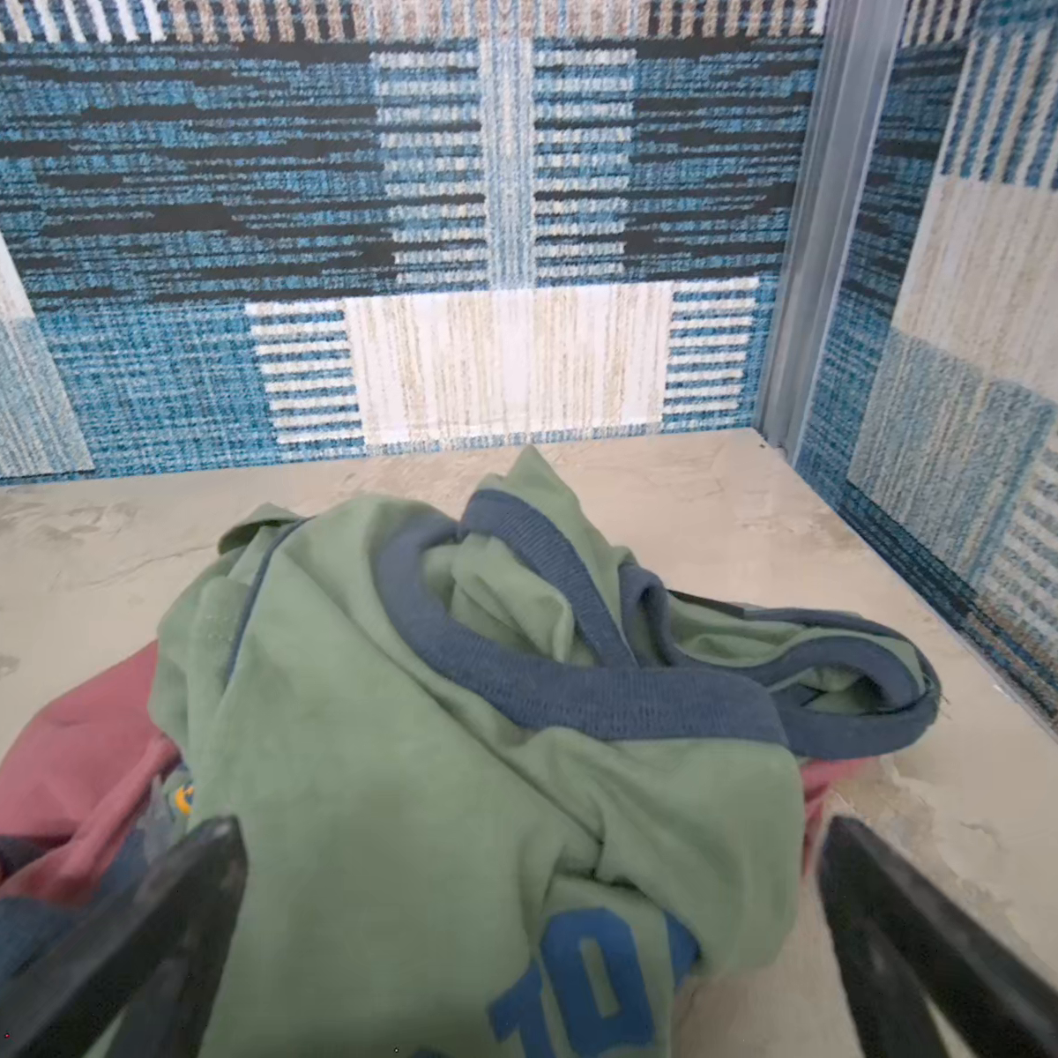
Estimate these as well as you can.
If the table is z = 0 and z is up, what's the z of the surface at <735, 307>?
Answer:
8.2 cm
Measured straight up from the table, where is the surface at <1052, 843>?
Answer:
0.0 cm
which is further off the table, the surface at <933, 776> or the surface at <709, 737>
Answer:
the surface at <709, 737>
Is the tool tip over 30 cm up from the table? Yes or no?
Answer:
no
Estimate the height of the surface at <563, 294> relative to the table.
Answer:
9.8 cm
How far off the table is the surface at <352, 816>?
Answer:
10.3 cm
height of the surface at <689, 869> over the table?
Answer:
8.3 cm
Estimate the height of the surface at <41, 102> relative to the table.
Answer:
21.8 cm
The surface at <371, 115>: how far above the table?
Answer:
20.9 cm
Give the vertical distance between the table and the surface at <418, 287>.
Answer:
10.7 cm
